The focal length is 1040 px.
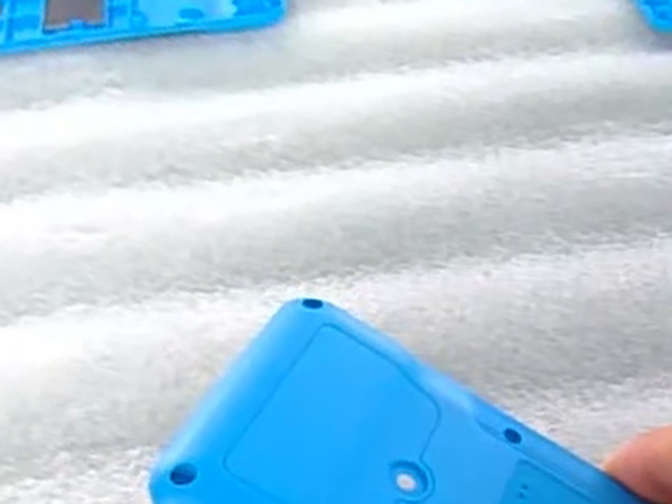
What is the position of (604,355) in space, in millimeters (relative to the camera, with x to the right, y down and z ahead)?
(75, 29, 281)

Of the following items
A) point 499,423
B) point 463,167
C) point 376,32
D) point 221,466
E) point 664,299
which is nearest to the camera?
point 221,466

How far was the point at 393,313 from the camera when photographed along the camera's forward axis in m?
0.293

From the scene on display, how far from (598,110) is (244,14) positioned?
13.5 centimetres

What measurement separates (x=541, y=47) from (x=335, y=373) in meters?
0.219

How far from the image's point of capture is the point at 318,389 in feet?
0.664

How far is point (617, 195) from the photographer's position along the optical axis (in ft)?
1.066

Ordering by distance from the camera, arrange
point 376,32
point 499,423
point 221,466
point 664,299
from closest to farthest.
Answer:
1. point 221,466
2. point 499,423
3. point 664,299
4. point 376,32

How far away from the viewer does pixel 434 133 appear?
0.353 m

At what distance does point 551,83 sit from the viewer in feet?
1.200

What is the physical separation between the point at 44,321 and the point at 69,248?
0.080ft

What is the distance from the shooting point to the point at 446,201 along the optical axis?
32.6 centimetres

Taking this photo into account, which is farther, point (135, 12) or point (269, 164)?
point (135, 12)

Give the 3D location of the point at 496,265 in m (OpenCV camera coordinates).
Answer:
(0.048, 0.004, 0.309)

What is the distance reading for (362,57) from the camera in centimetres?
38.5

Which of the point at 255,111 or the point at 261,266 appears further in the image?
the point at 255,111

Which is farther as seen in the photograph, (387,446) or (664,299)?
(664,299)

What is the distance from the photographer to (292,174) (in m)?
0.344

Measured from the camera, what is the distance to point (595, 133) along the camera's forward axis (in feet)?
1.145

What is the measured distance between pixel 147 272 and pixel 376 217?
0.227 ft

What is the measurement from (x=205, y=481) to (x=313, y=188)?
164mm

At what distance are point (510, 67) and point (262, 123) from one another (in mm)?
91

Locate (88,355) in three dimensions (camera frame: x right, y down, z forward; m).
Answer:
(-0.065, 0.028, 0.293)
